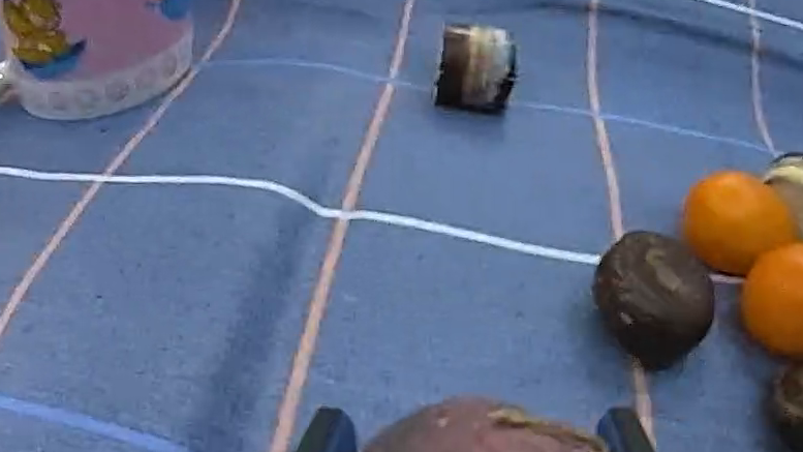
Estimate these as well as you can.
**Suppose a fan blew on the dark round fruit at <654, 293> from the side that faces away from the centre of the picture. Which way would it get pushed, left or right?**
left

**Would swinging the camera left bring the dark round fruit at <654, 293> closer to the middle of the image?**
no

